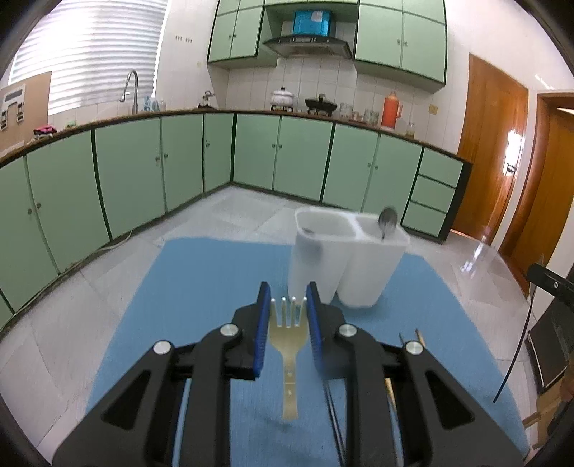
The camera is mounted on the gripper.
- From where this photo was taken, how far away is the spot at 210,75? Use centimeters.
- 187.9 centimeters
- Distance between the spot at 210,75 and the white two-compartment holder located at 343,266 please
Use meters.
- 2.623 meters
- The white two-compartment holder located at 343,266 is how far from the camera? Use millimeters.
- 267 millimeters
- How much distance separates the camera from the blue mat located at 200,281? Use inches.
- 12.6 inches
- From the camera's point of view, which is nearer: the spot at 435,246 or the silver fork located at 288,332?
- the silver fork located at 288,332
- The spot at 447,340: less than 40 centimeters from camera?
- yes
